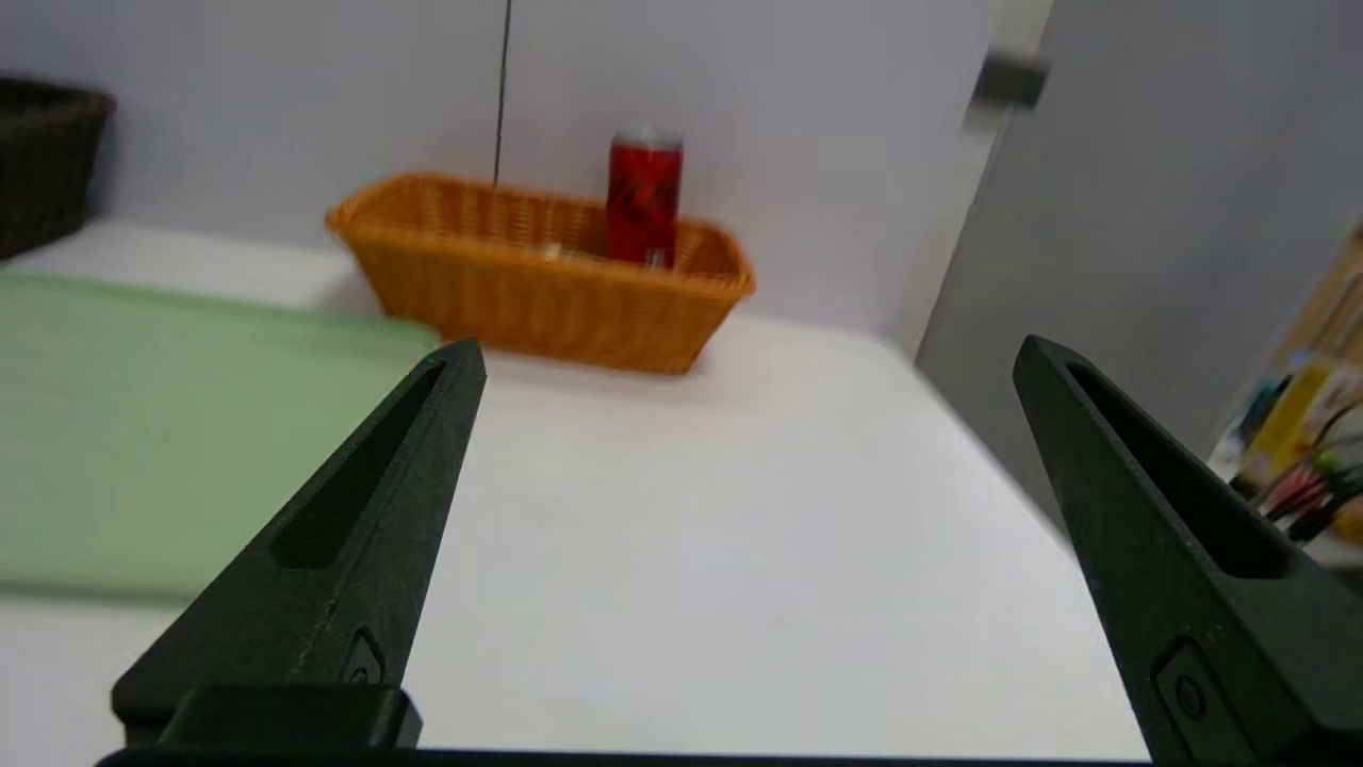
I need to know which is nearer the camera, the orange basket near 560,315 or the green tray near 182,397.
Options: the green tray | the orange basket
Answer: the green tray
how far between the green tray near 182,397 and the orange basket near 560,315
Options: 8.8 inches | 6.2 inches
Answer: 8.8 inches
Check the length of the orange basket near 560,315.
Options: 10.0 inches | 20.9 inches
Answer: 10.0 inches
